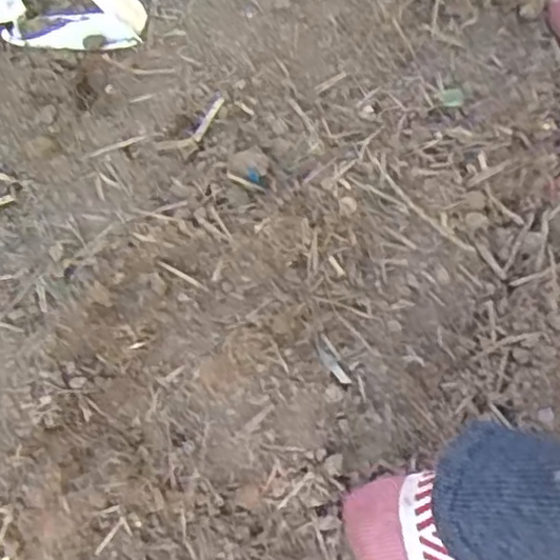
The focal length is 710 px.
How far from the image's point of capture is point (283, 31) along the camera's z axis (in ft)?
2.023

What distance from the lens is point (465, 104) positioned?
0.603 meters

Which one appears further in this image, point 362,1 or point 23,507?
point 362,1

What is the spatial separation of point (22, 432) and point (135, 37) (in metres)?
0.343

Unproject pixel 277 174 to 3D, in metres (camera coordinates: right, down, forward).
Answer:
(-0.002, -0.087, 0.581)

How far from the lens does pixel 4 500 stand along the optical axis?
1.560 feet

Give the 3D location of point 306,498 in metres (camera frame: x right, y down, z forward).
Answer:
(0.018, 0.148, 0.491)

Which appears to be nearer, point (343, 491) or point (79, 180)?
point (343, 491)

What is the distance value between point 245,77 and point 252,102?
2.3 centimetres

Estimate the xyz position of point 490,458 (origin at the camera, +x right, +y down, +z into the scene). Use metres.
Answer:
(0.101, 0.085, 0.349)

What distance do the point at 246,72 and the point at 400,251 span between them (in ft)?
0.665

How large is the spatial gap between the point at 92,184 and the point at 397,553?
357 millimetres

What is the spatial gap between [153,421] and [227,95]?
0.913 feet

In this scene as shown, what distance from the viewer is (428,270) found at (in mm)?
558

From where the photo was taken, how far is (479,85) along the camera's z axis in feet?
2.004

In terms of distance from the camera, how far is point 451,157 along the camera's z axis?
23.26 inches

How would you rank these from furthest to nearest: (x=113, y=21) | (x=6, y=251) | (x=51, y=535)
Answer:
1. (x=113, y=21)
2. (x=6, y=251)
3. (x=51, y=535)

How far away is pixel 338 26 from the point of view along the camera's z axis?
624mm

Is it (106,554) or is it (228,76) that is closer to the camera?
(106,554)

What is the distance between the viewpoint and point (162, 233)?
0.550 metres

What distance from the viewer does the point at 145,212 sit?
55.5 centimetres

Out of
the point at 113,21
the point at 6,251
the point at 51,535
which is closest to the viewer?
the point at 51,535

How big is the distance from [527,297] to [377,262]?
12.0 cm
